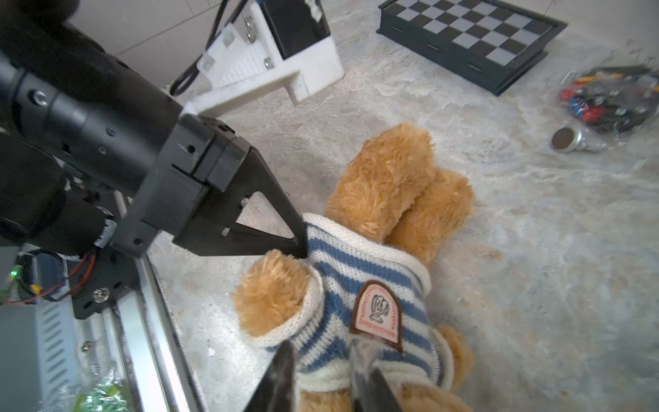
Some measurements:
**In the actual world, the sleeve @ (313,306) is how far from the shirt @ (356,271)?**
3.7 centimeters.

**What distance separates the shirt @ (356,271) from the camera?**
14.2 centimeters.

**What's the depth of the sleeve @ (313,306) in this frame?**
11.7 centimeters.

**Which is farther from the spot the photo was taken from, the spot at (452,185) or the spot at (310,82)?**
The spot at (452,185).

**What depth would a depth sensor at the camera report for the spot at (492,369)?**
20.7 centimeters.

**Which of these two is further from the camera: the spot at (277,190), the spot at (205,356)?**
The spot at (205,356).

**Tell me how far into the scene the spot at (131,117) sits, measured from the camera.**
10.7 centimeters.

